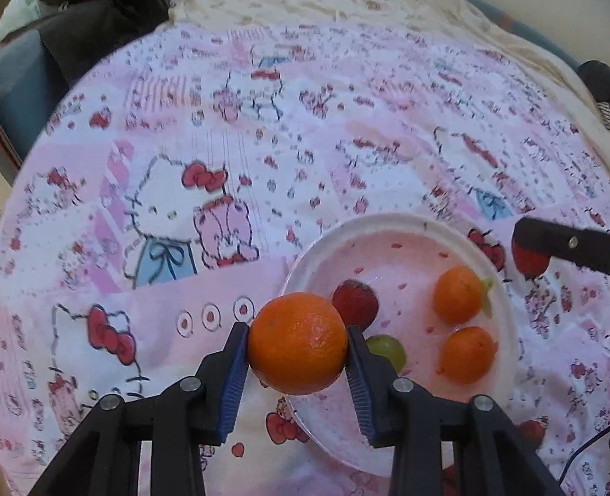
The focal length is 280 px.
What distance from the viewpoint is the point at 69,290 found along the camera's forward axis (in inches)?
5.99

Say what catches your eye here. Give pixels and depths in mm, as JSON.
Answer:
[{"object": "patterned cloth", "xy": [249, 152], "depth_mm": 253}, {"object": "white plate", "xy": [402, 229], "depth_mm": 221}, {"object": "green grape", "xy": [389, 349], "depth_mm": 165}, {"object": "strawberry", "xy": [357, 304], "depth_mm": 177}, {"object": "orange", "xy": [297, 342], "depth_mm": 93}]

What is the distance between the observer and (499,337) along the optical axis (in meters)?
0.182

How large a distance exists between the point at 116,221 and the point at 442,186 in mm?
297

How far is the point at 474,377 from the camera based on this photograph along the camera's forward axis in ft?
0.522

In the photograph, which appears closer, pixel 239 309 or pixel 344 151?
pixel 239 309

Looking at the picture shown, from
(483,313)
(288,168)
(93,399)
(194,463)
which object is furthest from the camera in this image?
(288,168)

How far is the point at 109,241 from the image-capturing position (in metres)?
0.184

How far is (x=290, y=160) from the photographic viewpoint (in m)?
0.253

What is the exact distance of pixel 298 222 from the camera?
0.719 feet

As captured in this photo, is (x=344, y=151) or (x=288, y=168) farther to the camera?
(x=344, y=151)

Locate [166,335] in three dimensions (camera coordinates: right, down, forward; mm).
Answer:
(-96, 60, 169)

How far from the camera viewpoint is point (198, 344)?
6.69 inches

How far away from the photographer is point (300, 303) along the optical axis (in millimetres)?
108

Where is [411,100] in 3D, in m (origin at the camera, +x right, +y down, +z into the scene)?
(0.150, -0.207, 0.331)

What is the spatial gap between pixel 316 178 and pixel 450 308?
157mm

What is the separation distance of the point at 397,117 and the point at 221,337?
31.6 centimetres

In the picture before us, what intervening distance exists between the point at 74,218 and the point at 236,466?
229 millimetres
